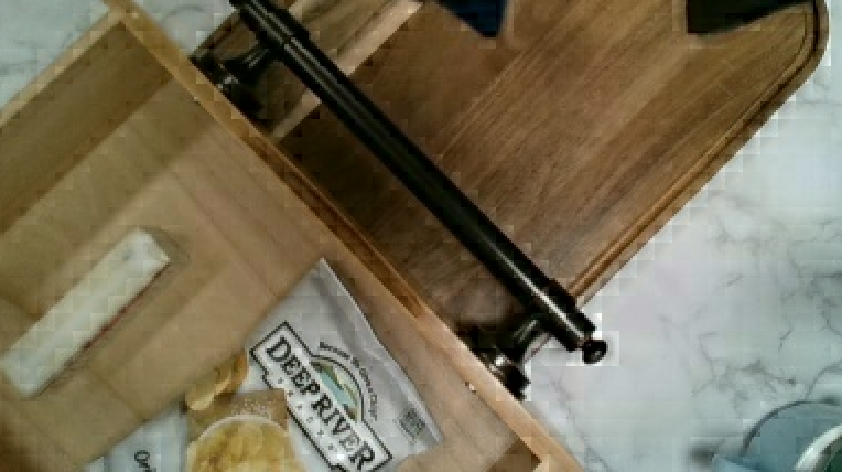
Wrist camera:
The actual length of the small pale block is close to twelve centimetres.
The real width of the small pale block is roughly three centimetres.
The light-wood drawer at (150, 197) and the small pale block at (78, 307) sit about eight centimetres from each other.
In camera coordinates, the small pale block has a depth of forty centimetres.
